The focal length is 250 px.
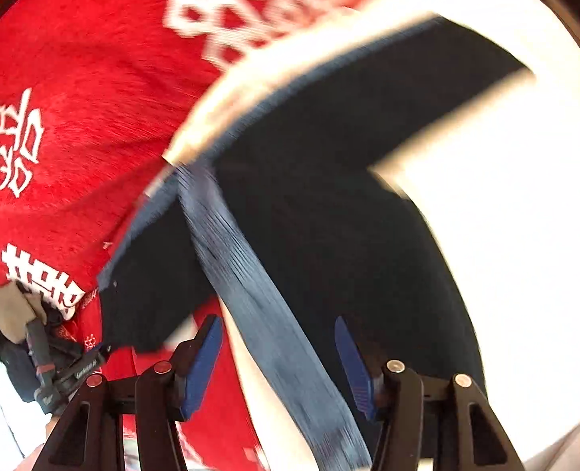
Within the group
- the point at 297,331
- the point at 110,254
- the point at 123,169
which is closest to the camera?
the point at 297,331

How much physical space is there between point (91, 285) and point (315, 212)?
0.67 m

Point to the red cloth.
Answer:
(84, 104)

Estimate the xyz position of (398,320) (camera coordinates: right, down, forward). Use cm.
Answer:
(7.5, 5.7, 14.9)

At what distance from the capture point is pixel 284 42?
22.1 centimetres

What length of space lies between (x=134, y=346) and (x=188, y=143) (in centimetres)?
35.8

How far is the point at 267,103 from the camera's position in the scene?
226 mm

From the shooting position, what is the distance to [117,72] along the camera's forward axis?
0.19m

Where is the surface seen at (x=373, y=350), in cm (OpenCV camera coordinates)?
(3.4, 4.5, 8.6)

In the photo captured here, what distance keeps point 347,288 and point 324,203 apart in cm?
6.4

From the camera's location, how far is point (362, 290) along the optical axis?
0.16 meters

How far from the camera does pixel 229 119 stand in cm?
25.1

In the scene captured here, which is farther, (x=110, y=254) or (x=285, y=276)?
(x=110, y=254)

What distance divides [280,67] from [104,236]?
47.1 cm

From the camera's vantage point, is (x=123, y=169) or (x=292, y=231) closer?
(x=292, y=231)

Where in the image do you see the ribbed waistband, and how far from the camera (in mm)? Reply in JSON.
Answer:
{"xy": [268, 324], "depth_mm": 183}

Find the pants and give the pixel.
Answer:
(324,144)

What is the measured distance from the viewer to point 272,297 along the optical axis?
0.606 ft

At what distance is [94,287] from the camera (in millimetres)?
504

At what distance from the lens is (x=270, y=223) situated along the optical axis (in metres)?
0.20
